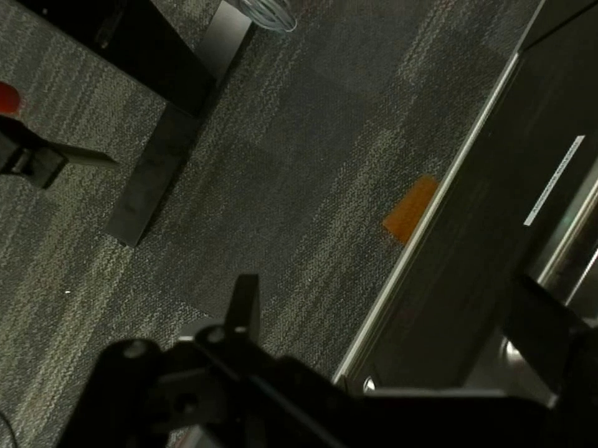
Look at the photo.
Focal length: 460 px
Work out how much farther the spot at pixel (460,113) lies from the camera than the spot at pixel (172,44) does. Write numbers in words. thirty centimetres
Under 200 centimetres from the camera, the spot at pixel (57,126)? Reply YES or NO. YES
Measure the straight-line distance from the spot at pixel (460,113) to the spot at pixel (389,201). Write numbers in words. twenty-two centimetres
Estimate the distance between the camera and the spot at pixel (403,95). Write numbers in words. eighty-eight centimetres
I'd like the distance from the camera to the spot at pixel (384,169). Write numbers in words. eighty-nine centimetres
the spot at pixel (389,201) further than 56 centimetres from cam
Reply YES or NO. YES
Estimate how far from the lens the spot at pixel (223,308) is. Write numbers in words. ninety-three centimetres
